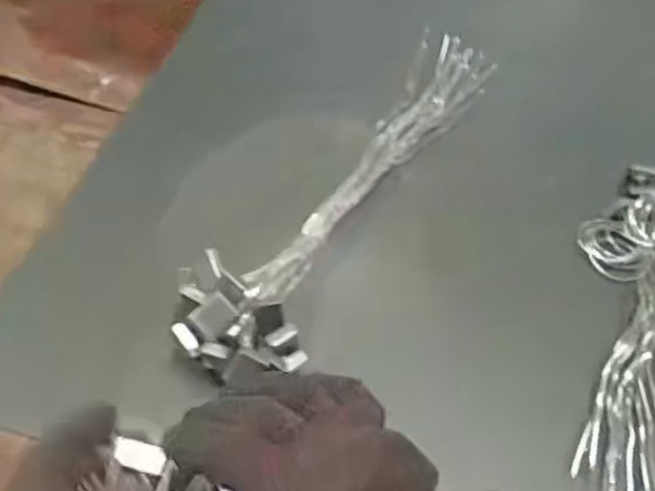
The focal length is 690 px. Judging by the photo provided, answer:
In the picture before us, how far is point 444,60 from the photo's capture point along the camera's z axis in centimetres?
88.0

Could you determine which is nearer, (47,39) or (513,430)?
(513,430)

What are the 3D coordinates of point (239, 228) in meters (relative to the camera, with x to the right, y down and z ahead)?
(-0.097, -0.018, 0.757)

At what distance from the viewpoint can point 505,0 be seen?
1.334m

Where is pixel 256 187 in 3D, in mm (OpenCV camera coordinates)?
(-80, -66, 779)

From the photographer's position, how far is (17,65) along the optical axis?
162.7 cm

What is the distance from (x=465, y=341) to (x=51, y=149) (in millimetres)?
1180

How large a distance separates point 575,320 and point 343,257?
23.0 centimetres

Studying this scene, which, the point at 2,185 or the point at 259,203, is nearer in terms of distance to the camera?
the point at 259,203

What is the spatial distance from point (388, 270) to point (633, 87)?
0.527m

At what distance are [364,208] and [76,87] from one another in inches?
44.01

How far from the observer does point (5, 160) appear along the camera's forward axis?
1512mm

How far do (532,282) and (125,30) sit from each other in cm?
169.5

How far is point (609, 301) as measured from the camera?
658mm

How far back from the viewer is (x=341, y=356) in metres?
0.670

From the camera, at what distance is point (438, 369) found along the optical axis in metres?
0.655

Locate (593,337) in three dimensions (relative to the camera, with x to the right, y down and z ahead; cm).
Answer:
(24.3, 8.4, 62.9)

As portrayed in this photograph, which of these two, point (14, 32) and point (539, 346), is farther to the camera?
point (14, 32)

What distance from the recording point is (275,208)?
76.5 centimetres

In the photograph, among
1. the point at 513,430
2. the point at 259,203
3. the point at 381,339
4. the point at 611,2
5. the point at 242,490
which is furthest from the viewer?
the point at 611,2

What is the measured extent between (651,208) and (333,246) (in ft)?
1.035

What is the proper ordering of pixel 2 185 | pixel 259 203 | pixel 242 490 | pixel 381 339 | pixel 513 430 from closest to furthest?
pixel 242 490 < pixel 513 430 < pixel 381 339 < pixel 259 203 < pixel 2 185

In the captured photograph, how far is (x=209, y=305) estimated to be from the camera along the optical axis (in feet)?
1.803
